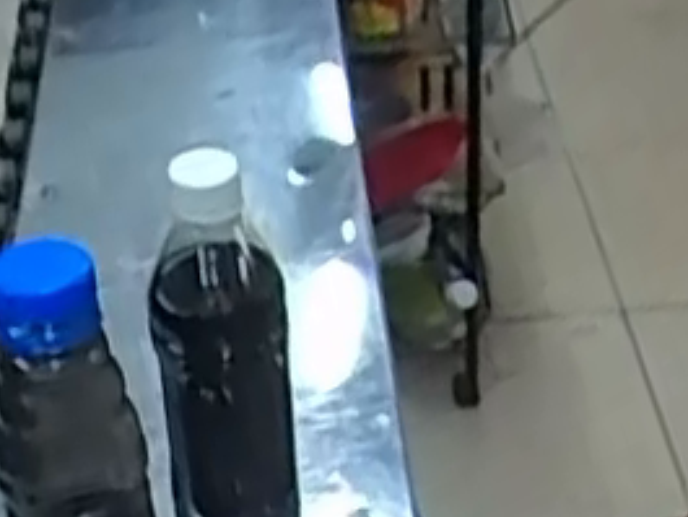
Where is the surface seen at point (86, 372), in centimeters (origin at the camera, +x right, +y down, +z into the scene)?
(-9.6, 4.3, 54.3)

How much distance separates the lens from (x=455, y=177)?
1664mm

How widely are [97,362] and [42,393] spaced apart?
0.024 metres

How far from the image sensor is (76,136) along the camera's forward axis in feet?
3.460

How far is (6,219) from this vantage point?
38.89 inches

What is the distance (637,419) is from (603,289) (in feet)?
0.567

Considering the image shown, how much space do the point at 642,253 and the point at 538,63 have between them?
430 mm

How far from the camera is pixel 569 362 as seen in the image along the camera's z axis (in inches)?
74.56

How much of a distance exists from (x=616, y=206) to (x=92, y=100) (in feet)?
3.251

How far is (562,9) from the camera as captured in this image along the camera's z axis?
2460mm

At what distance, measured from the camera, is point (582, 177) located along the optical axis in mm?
1908

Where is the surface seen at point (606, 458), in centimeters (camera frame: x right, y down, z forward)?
(33.3, 25.5, 187.3)

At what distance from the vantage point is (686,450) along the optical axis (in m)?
1.894

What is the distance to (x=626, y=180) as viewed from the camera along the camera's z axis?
1.937m

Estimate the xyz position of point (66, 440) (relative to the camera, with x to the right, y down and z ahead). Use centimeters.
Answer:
(-10.7, 7.0, 55.7)

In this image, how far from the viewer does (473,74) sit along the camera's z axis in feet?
5.253

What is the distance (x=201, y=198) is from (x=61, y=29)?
25.23 inches
